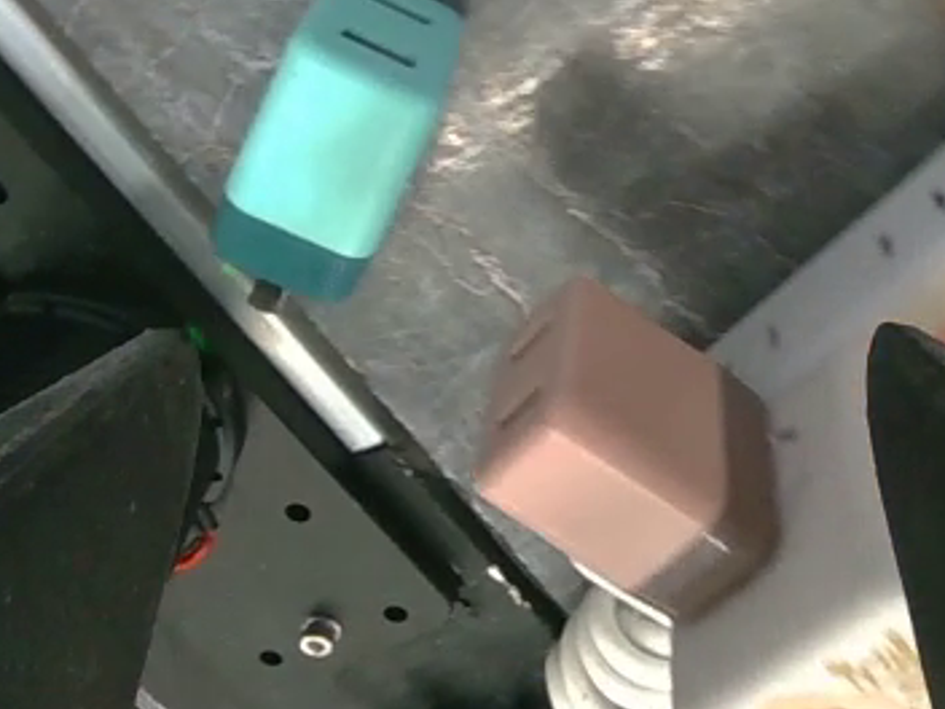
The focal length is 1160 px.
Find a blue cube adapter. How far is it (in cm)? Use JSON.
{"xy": [353, 103], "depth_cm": 17.9}
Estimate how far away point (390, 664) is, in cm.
30.8
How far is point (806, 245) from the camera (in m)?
0.233
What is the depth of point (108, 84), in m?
0.226
